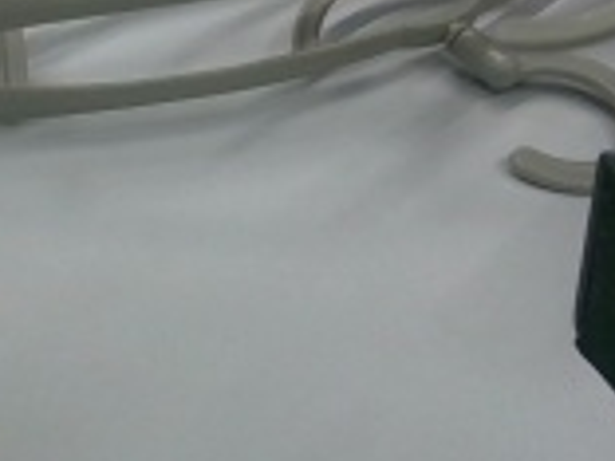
the depth at pixel (368, 301)?

~246mm

quick check: pixel (423, 21) or pixel (447, 258) closer to cam?

Pixel (447, 258)

Find the distance between pixel (593, 388) and the camera.

~233mm

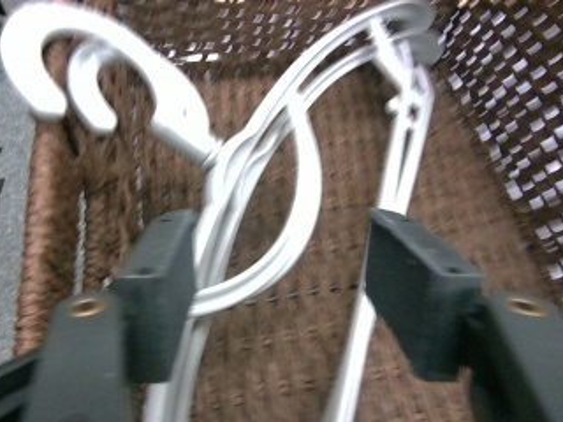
the depth at pixel (153, 194)?

~231mm

quick check: pixel (361, 108) or pixel (90, 60) closer to cam?

Pixel (90, 60)

Find the distance between pixel (340, 275) and the camera.

~226mm

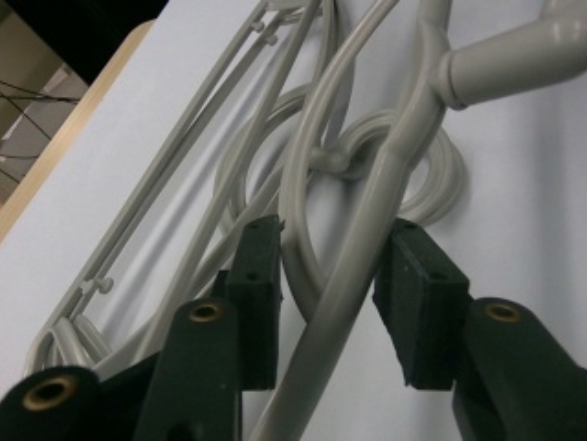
the depth at pixel (411, 215)?

~193mm

quick check: pixel (483, 294) or pixel (158, 175) closer to cam?

Pixel (483, 294)

Find the distance between pixel (61, 256) and the camera.

~318mm

